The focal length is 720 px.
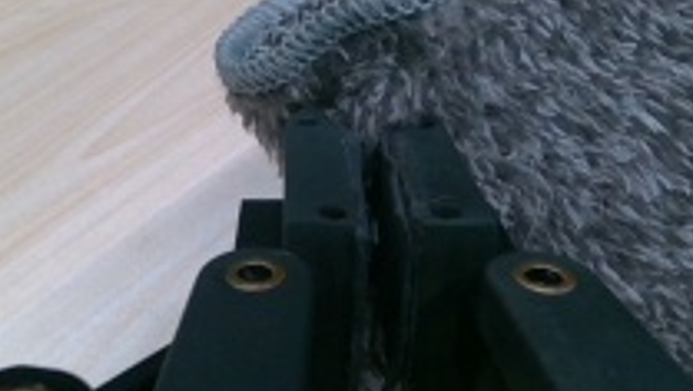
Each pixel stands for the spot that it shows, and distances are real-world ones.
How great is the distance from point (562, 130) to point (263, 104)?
1.75 inches

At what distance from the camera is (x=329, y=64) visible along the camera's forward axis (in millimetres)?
100

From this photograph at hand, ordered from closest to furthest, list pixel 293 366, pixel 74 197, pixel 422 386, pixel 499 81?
pixel 293 366 → pixel 422 386 → pixel 499 81 → pixel 74 197

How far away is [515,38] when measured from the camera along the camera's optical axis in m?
0.107

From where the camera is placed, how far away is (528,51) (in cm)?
10.8

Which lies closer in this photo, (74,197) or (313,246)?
(313,246)

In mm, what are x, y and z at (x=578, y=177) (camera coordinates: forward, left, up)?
(109, -34, 3)

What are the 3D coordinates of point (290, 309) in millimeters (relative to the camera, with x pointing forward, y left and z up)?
(67, 5, -10)

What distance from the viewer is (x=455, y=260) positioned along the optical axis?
0.263 ft

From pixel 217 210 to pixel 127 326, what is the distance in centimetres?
4.6

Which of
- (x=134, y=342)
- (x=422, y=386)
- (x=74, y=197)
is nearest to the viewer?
(x=422, y=386)

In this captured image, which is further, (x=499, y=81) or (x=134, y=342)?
(x=134, y=342)

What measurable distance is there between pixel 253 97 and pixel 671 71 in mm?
68

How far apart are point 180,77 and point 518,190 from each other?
0.606ft

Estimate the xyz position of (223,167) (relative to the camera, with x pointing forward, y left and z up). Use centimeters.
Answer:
(24.4, 4.2, 1.0)

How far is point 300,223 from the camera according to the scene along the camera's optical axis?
0.259ft

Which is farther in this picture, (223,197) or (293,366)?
(223,197)

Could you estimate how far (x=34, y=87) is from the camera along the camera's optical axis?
0.847 ft

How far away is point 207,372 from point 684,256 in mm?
83

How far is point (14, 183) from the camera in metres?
0.237

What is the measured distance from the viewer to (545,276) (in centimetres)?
7.5

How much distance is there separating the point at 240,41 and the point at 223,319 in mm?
49

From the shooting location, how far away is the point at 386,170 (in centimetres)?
9.3
